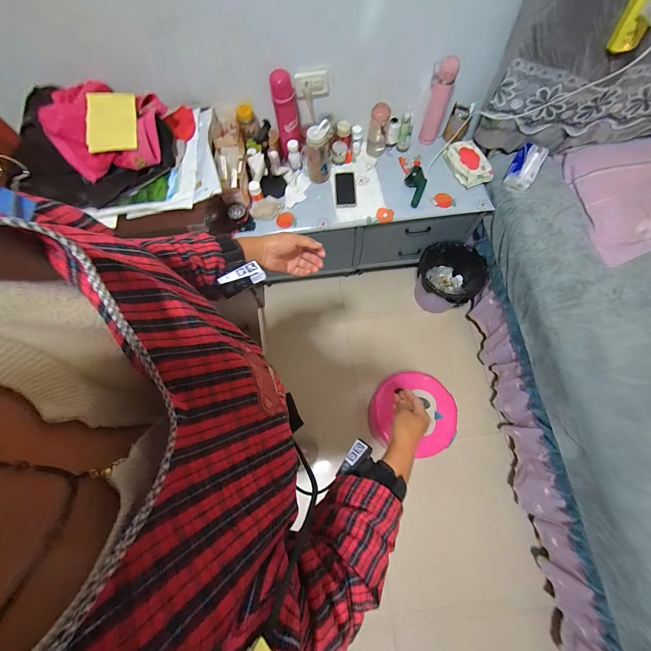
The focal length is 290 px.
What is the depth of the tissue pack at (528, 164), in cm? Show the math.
Opposite edges: (536, 145), (512, 190)
True span: about 18.6 cm
Span in pixels = sqrt((536 - 512)^2 + (190 - 145)^2) = 51 px
Depth = focal length * true span / span in pixels = 290 * 18.6 / 51 = 105.8 cm
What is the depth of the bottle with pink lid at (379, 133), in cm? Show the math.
Opposite edges: (382, 101), (372, 156)
True span: about 21.7 cm
Span in pixels = sqrt((382 - 372)^2 + (156 - 101)^2) = 56 px
Depth = focal length * true span / span in pixels = 290 * 21.7 / 56 = 112.4 cm
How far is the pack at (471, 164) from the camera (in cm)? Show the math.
Opposite edges: (455, 142), (481, 184)
True span: about 19.3 cm
Span in pixels = sqrt((481 - 455)^2 + (184 - 142)^2) = 49 px
Depth = focal length * true span / span in pixels = 290 * 19.3 / 49 = 114.2 cm
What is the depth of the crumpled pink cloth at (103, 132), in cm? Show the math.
Opposite edges: (37, 115), (166, 115)
True span: about 38.4 cm
Span in pixels = 166 - 37 = 129 px
Depth = focal length * true span / span in pixels = 290 * 38.4 / 129 = 86.3 cm
